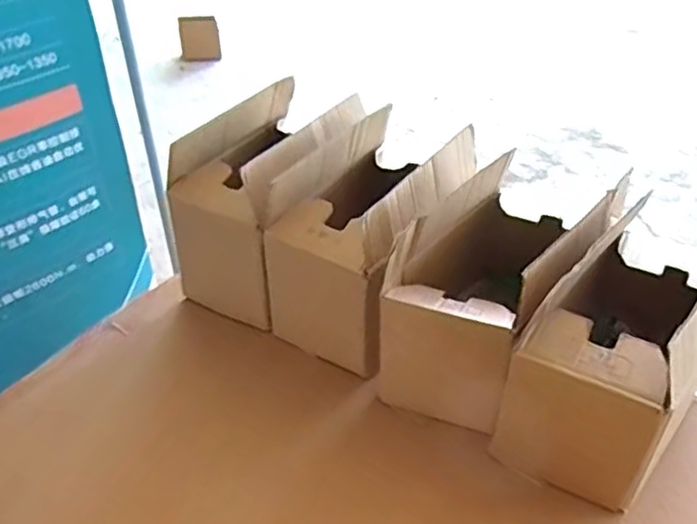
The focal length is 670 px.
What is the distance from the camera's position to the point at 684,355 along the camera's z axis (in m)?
0.514

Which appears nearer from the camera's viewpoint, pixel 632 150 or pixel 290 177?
pixel 290 177

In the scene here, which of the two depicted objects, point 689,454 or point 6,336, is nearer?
point 689,454

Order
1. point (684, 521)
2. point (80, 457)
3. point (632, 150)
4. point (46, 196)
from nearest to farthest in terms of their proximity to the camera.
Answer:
point (684, 521), point (80, 457), point (46, 196), point (632, 150)

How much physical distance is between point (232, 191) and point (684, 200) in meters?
2.127

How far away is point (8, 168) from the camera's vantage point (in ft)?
2.990

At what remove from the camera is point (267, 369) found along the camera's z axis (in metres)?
0.767

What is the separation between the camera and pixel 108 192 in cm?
103.6

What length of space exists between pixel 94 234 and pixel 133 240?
0.075 m

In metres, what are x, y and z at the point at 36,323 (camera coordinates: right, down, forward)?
(-0.481, 0.096, 1.044)

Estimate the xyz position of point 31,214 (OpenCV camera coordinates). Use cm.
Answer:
(-44.8, -6.7, 96.2)

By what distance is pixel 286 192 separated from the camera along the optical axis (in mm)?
697

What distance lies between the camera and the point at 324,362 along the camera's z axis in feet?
2.536

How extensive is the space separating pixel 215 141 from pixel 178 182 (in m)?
0.068

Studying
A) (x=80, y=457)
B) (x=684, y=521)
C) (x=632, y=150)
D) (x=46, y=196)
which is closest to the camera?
(x=684, y=521)

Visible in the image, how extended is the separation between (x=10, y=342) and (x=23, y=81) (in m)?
0.395

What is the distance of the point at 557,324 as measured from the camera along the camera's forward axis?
23.06 inches

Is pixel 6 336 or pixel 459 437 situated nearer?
pixel 459 437

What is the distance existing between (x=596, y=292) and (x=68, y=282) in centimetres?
78.1

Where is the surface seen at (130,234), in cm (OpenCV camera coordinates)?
(-35.5, -4.5, 110.4)

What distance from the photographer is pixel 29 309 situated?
1.027 metres

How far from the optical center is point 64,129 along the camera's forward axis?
0.950m

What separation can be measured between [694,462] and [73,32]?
90.7 centimetres
